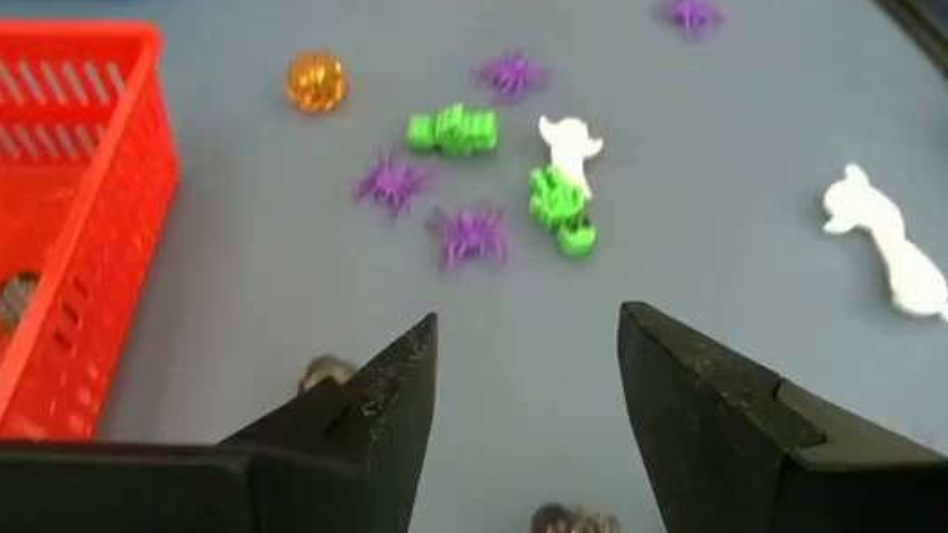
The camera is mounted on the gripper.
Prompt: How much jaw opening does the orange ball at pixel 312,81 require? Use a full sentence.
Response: Side to side, the width of the orange ball at pixel 312,81 is about 24mm.

